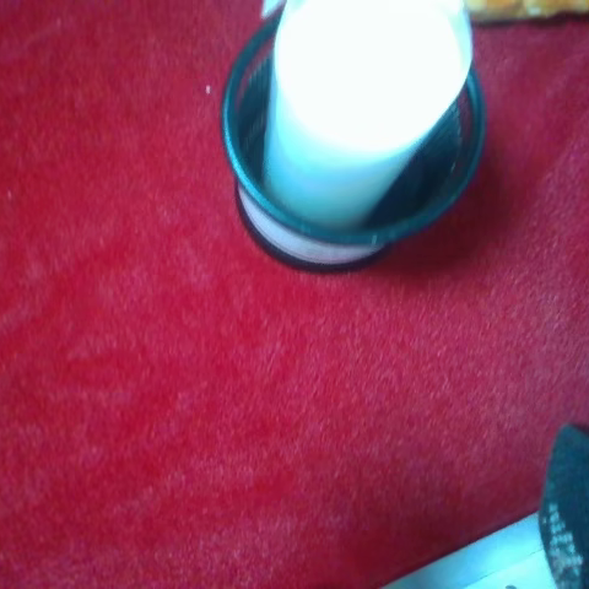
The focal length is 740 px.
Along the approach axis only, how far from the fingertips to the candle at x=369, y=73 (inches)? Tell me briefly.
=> The gripper's remaining advance to be level with the candle at x=369, y=73 is 3.8 inches.
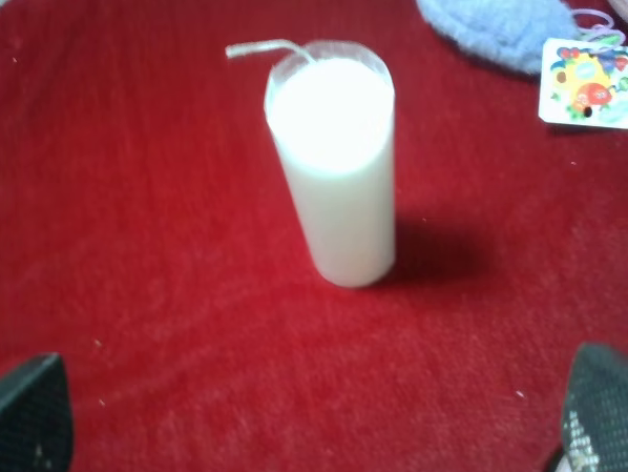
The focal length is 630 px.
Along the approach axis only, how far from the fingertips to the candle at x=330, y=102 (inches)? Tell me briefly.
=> The gripper's remaining advance to be level with the candle at x=330, y=102 is 5.4 inches.
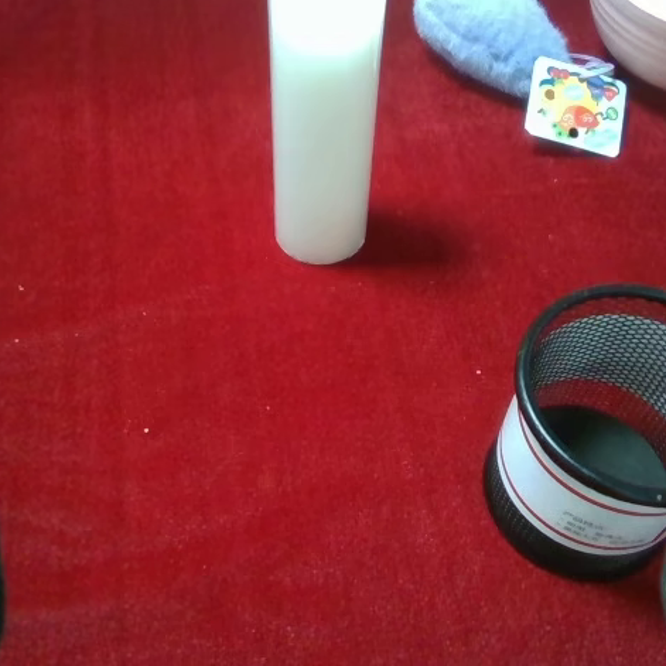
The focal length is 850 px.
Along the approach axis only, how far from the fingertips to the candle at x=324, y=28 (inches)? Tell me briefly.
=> The gripper's remaining advance to be level with the candle at x=324, y=28 is 10.0 inches.
